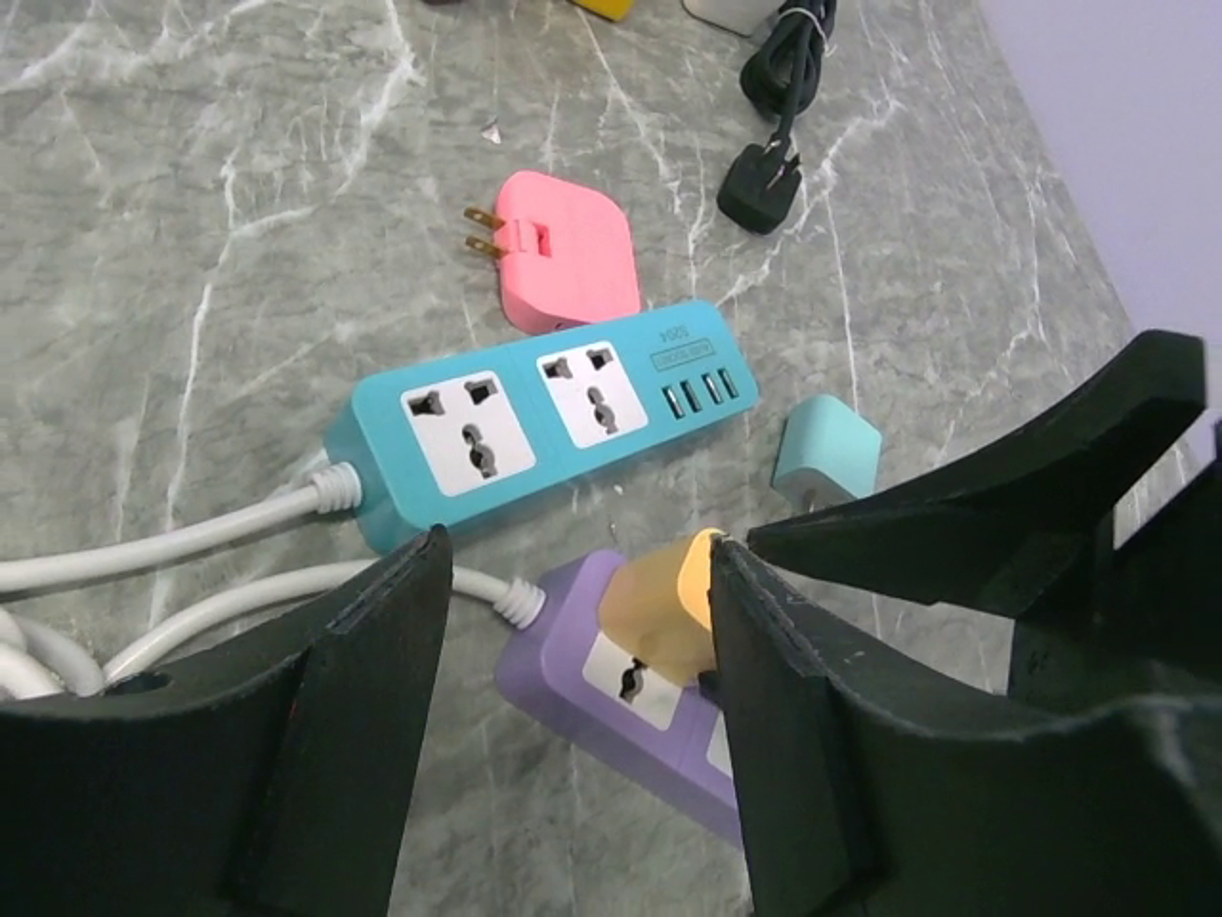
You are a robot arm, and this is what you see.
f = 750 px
Nudge the purple power strip seen at <676, 759> a little rightward in the picture: are the teal power strip seen at <451, 438> and the purple power strip seen at <676, 759> then closer together or further apart?
further apart

With x increasing toward the image's left edge, which of the teal power strip seen at <451, 438> or the black plug has the smaller x?
the black plug

Suppose a hand passes sideways just in front of the lens, blocking the pink adapter earlier than the black plug. From which side, left or right, did it enter?
left

Moving straight at a fixed speed, which of the teal power strip seen at <451, 438> or the black plug would take the camera more seconds to touch?
the black plug

If you slide a sheet of paper up over the printed photo from its bottom edge, which of the pink adapter or the teal power strip seen at <451, 438> gets hidden first?
the teal power strip

